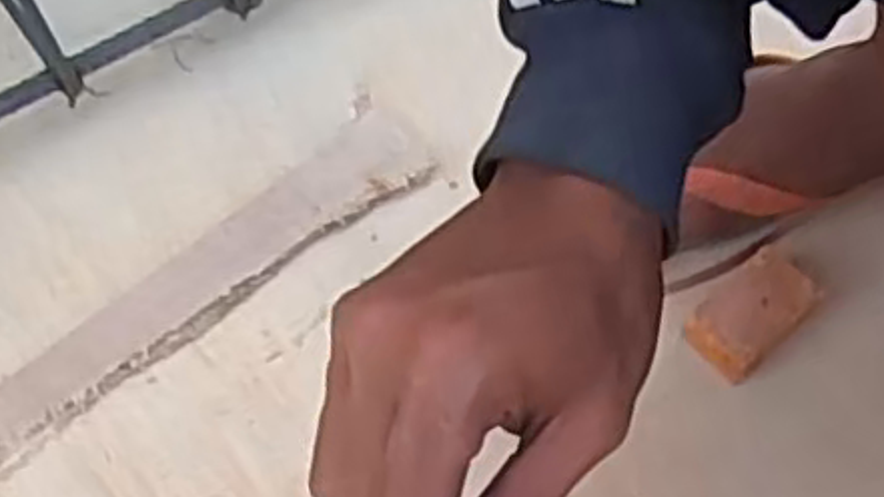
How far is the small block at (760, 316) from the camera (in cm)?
55.0
